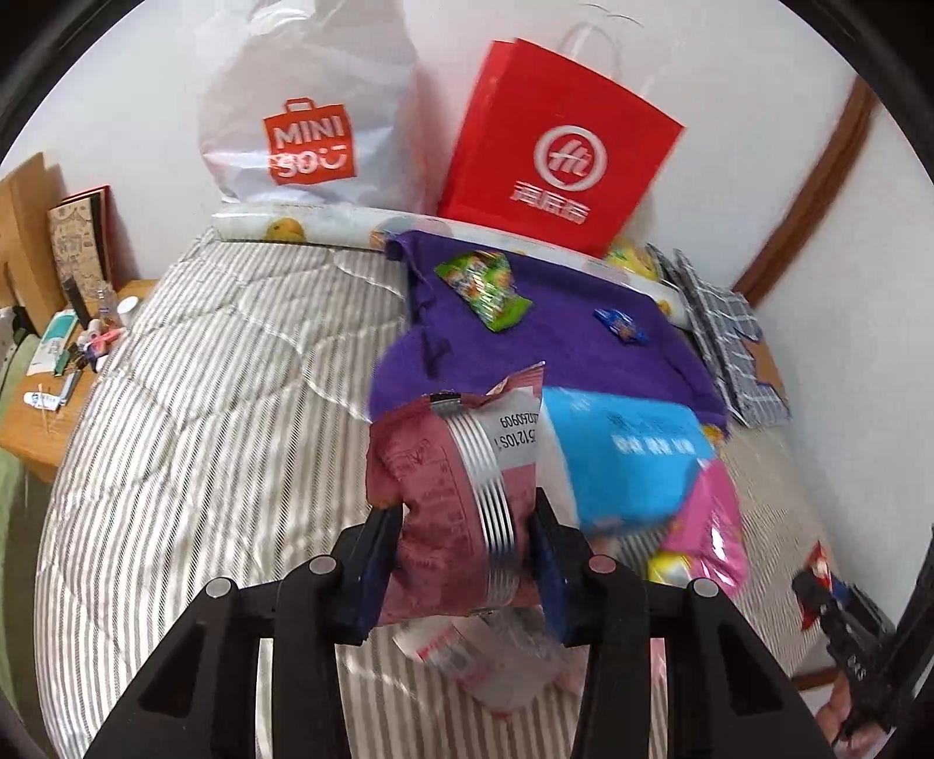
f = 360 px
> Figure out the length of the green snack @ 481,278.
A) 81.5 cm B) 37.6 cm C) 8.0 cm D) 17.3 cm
C) 8.0 cm
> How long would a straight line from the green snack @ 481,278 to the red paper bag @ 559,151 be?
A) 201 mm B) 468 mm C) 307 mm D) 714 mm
A) 201 mm
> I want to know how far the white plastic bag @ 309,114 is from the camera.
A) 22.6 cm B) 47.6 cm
A) 22.6 cm
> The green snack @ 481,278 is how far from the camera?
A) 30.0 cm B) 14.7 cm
A) 30.0 cm
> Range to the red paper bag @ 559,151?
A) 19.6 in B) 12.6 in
B) 12.6 in
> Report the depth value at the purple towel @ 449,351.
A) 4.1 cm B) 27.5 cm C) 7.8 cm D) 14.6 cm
B) 27.5 cm
